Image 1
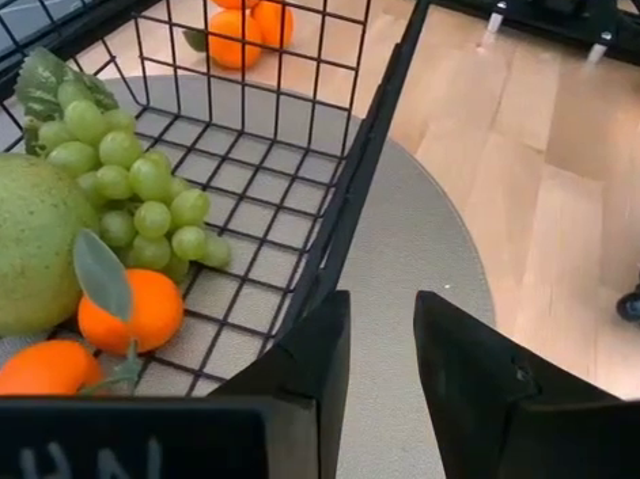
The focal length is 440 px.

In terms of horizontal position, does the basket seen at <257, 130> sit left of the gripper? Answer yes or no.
Yes

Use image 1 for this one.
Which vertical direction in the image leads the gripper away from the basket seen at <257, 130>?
Down

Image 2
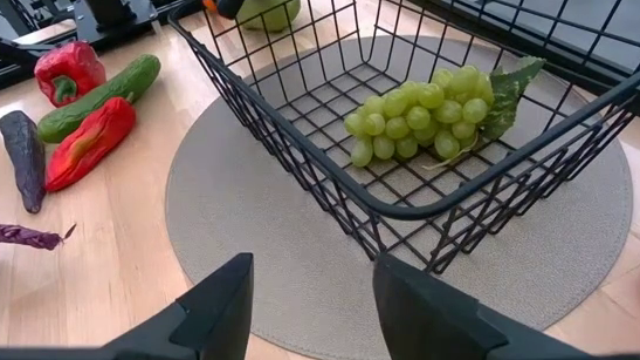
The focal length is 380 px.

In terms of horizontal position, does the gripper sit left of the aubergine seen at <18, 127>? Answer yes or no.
No

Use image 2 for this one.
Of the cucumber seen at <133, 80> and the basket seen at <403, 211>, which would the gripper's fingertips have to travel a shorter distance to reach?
The basket

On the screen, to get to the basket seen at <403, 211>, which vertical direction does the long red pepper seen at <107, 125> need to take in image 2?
Down

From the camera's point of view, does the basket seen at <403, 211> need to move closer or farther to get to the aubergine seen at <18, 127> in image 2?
Farther

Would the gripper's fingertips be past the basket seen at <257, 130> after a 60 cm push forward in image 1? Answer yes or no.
Yes

